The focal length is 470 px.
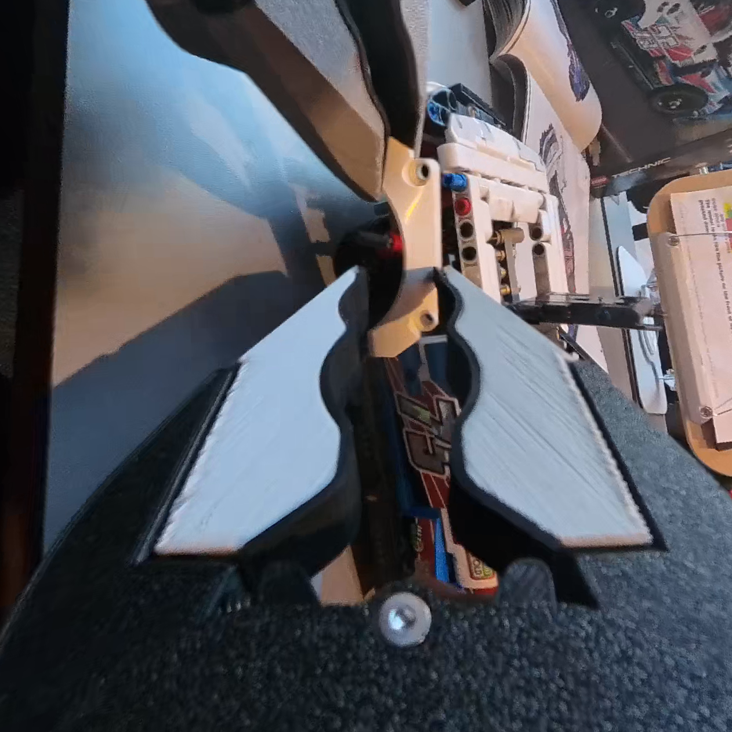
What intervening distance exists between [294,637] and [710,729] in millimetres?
41

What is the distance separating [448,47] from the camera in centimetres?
30.3

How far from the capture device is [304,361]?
0.322 feet

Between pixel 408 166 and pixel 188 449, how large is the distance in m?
0.100

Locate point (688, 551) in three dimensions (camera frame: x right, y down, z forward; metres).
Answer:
(0.044, 0.025, 0.062)

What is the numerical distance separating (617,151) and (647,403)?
1.038ft

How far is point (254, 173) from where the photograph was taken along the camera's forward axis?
0.174m

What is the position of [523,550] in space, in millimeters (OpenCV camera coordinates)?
(23, 26, 68)

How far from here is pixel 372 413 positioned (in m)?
0.179

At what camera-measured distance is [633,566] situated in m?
0.061

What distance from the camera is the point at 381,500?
6.91 inches

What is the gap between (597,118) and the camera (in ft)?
1.495

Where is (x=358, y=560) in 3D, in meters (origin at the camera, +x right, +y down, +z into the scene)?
(-0.001, 0.075, 0.192)

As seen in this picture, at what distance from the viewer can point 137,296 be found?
140 mm

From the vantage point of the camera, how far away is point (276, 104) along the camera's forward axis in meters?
0.106
